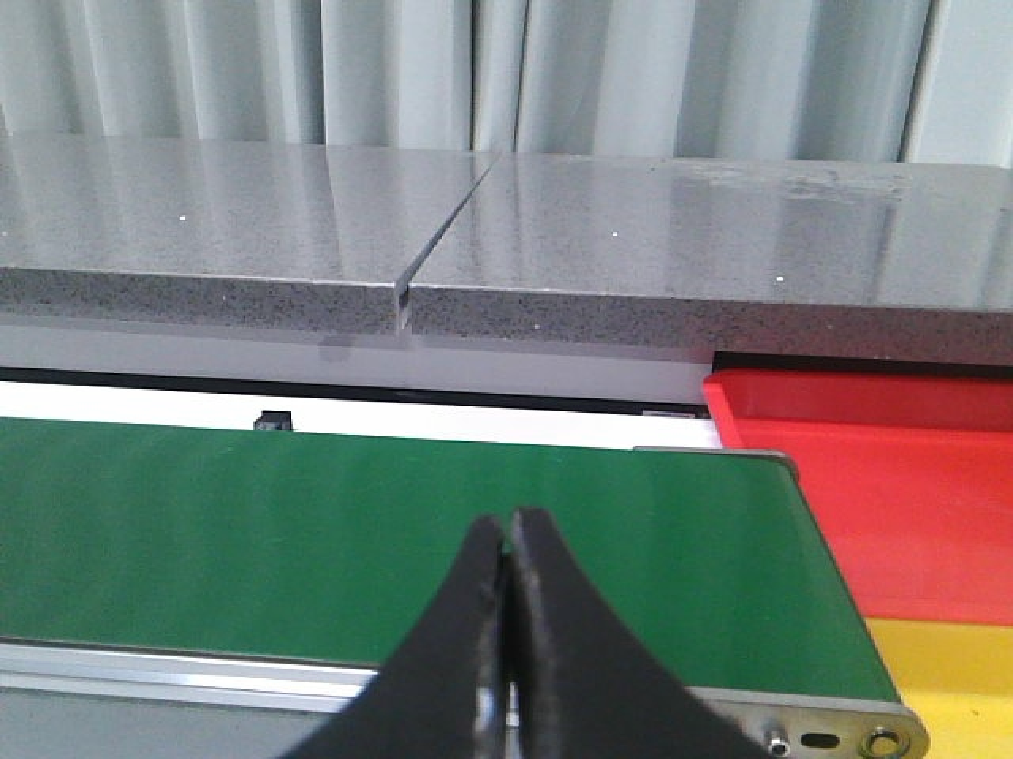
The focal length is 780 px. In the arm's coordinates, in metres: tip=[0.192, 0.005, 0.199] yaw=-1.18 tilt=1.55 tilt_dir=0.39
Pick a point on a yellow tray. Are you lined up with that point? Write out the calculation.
Yellow tray: pixel (950, 672)
Going straight down, the gripper lands: below the picture
Gap right in the picture: about 0.186 m
Gap up in the picture: about 0.167 m
Picture right, in the arm's axes = (cos(yaw), sin(yaw)) = (cos(-1.18), sin(-1.18)) = (0.381, -0.925)
Picture up, in the arm's axes = (-sin(yaw), cos(yaw)) = (0.925, 0.381)
Move = gap right * picture right + gap up * picture up = 0.186 * (0.381, -0.925) + 0.167 * (0.925, 0.381) = (0.225, -0.108) m
Goal = tip + move = (0.192, 0.005) + (0.225, -0.108) = (0.417, -0.103) m
Length of the move = sqrt(0.225^2 + (-0.108)^2) = 0.250 m
Lined up (within 0.02 m)? 0.250 >= 0.02, so no
